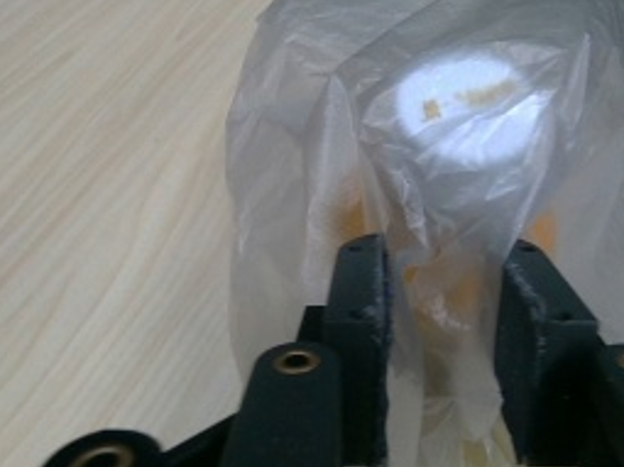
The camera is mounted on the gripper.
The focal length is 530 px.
Tell me the distance between the camera and the spot at column 370, row 103.
a: 104 mm
b: 70 mm
a: 104 mm
Check whether the spot at column 529, row 57 lies at a greater depth than the spot at column 179, row 260.
a: No
b: Yes
a: No
Compute the depth of the white cap located at column 466, row 99 in camera coordinates.
a: 23 mm
b: 11 mm
c: 48 mm
d: 98 mm
d: 98 mm
Looking at this photo, is the spot at column 480, row 147 or the spot at column 40, row 404 farther from where the picture was taken?
a: the spot at column 40, row 404
b: the spot at column 480, row 147
a: the spot at column 40, row 404
How much distance separates the camera from the spot at column 534, row 106?
a: 94 mm
b: 59 mm
a: 94 mm
Please tell me the depth of the spot at column 358, row 99 as seen from the camera.
a: 742 mm
b: 207 mm
c: 392 mm
d: 110 mm
d: 110 mm
